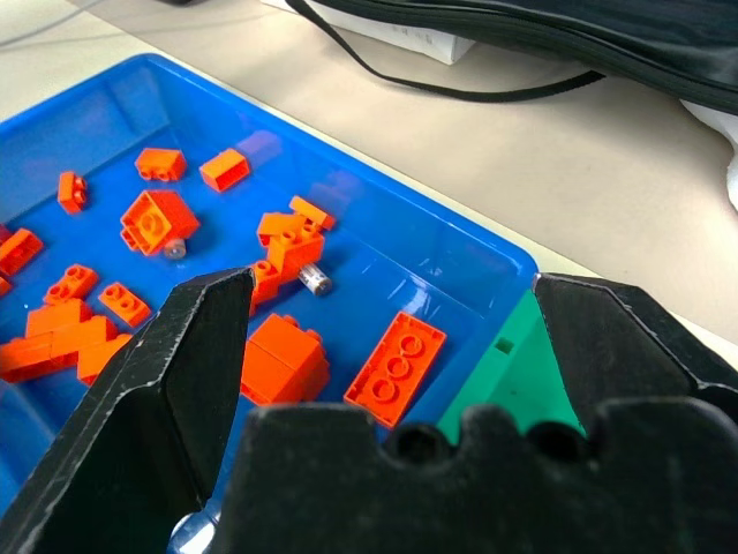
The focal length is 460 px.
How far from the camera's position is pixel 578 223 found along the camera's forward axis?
0.30 meters

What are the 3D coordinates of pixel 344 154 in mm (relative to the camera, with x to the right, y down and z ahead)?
(-11, -70, 258)

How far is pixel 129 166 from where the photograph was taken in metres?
0.34

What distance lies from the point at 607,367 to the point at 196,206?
0.29 m

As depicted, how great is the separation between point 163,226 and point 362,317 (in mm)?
137

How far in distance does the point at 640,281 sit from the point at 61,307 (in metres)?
0.34

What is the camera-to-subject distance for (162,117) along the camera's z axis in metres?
0.35

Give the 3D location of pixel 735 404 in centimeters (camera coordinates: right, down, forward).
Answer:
(4.8, 1.6, 5.8)

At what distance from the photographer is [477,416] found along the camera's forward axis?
5.3 centimetres

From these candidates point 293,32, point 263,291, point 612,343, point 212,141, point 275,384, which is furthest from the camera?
point 293,32

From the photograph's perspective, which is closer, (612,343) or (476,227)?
(612,343)

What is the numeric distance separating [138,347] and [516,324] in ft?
0.48

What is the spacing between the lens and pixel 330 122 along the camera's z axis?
0.37 meters

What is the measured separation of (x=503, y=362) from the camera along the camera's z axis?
0.17 m

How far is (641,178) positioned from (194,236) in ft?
1.04

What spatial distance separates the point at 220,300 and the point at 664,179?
35.2cm

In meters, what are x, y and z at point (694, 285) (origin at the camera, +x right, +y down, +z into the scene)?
(0.202, 0.006, 0.273)

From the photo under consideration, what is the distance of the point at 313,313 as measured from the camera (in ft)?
0.83

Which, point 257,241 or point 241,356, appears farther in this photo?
point 257,241

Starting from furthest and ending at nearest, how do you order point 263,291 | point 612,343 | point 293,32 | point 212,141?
point 293,32, point 212,141, point 263,291, point 612,343

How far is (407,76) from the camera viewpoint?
0.40m

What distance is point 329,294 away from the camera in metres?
0.26

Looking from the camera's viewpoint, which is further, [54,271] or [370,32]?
[370,32]
